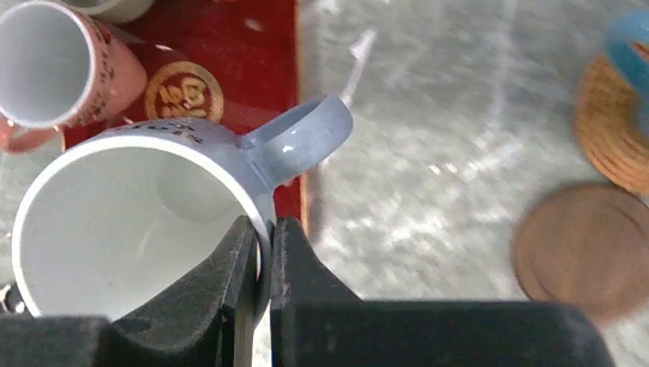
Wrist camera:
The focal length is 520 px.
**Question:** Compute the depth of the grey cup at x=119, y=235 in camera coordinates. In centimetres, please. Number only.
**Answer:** 17.3

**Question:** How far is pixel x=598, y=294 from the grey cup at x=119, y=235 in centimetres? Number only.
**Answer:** 29.5

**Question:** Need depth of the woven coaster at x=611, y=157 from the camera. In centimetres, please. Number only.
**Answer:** 32.9

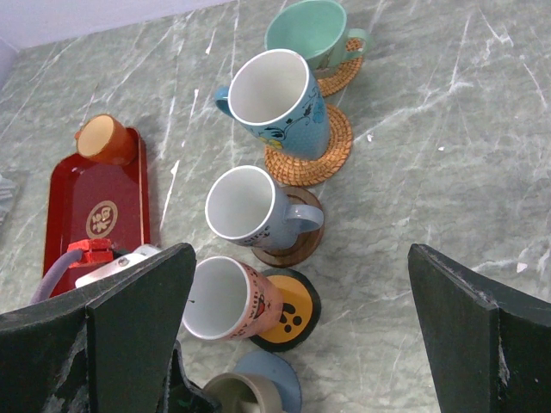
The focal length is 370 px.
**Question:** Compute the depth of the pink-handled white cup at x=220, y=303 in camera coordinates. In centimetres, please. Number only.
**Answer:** 34.5

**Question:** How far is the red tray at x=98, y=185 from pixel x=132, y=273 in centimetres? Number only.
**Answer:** 50.3

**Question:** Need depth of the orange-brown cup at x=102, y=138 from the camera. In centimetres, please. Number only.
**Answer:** 50.8

